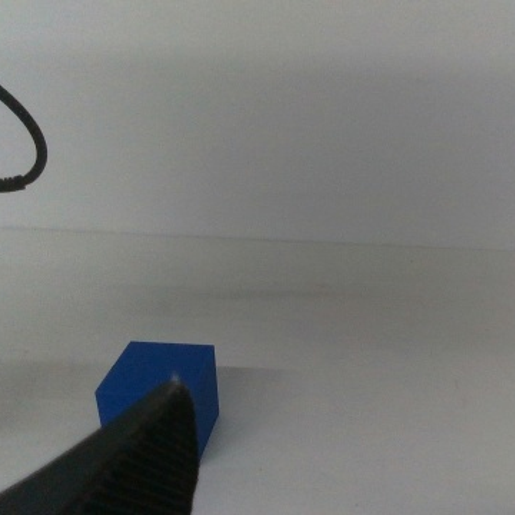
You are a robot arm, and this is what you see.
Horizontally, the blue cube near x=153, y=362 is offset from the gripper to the left.
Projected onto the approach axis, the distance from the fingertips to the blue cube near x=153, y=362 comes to 22.7 cm.
